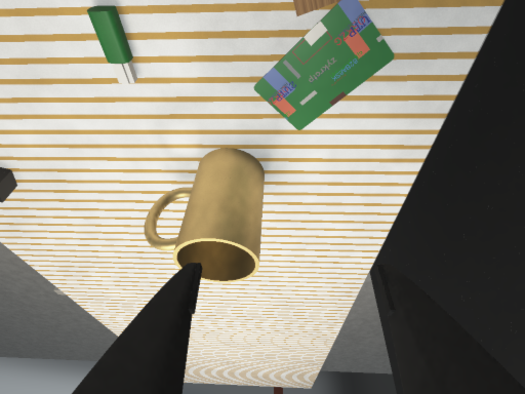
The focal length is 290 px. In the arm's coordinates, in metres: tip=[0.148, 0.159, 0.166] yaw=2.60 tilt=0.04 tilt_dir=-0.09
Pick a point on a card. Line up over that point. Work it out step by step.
Card: pixel (325, 65)
Going straight down, the gripper lands at: (285, 90)
Offset right in the image ≈ 0.027 m
Offset up in the image ≈ 0.019 m
Image right, in the arm's axes = (cos(yaw), sin(yaw)) = (cos(2.60), sin(2.60)) = (-0.857, 0.516)
Image up, in the arm's axes = (-sin(yaw), cos(yaw)) = (-0.516, -0.857)
Move = offset right × image right + offset up × image up = 0.027 × (-0.857, 0.516) + 0.019 × (-0.516, -0.857) = (-0.033, -0.002) m
Goal = tip + move = (0.148, 0.159) + (-0.033, -0.002) = (0.115, 0.157) m
Length of the move = √((-0.033)² + (-0.002)²) = 0.033 m
Lined up before moving (within 0.02 m)? 0.033 ≥ 0.02, so no
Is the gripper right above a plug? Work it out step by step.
Plug: pixel (113, 41)
Going straight down, the gripper lands at: (285, 90)
Offset right in the image ≈ -0.112 m
Offset up in the image ≈ 0.037 m
Image right, in the arm's axes = (cos(yaw), sin(yaw)) = (cos(2.60), sin(2.60)) = (-0.857, 0.516)
Image up, in the arm's axes = (-sin(yaw), cos(yaw)) = (-0.516, -0.857)
Move = offset right × image right + offset up × image up = -0.112 × (-0.857, 0.516) + 0.037 × (-0.516, -0.857) = (0.077, -0.090) m
Goal = tip + move = (0.148, 0.159) + (0.077, -0.090) = (0.225, 0.069) m
Length of the move = √(0.077² + (-0.090)²) = 0.118 m
Lined up (within 0.02 m)? 0.118 ≥ 0.02, so no
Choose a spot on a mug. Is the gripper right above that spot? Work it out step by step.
Mug: pixel (217, 218)
Going straight down, the gripper lands at: (285, 90)
Offset right in the image ≈ -0.045 m
Offset up in the image ≈ -0.056 m
Image right, in the arm's axes = (cos(yaw), sin(yaw)) = (cos(2.60), sin(2.60)) = (-0.857, 0.516)
Image up, in the arm's axes = (-sin(yaw), cos(yaw)) = (-0.516, -0.857)
Move = offset right × image right + offset up × image up = -0.045 × (-0.857, 0.516) + (-0.056) × (-0.516, -0.857) = (0.067, 0.025) m
Goal = tip + move = (0.148, 0.159) + (0.067, 0.025) = (0.215, 0.184) m
Length of the move = √(0.067² + 0.025²) = 0.072 m
Lined up (within 0.02 m)? 0.072 ≥ 0.02, so no
